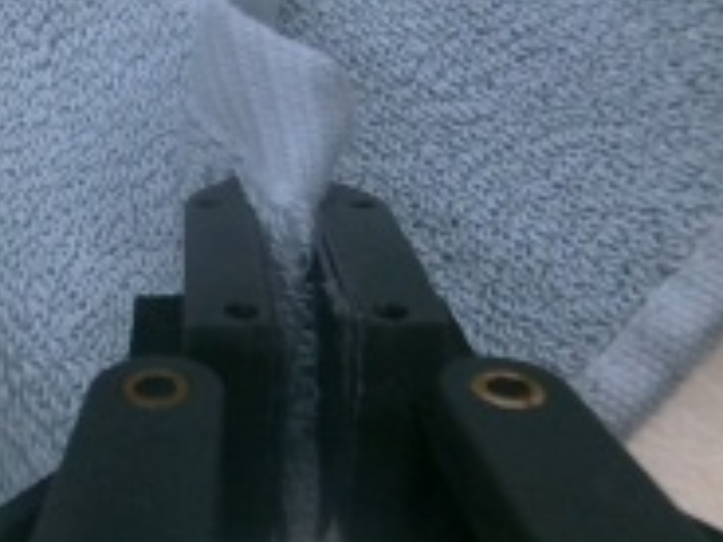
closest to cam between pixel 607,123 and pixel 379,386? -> pixel 379,386
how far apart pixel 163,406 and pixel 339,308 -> 2.2 cm
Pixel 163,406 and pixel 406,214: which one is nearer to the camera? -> pixel 163,406
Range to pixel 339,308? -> 8.1 cm
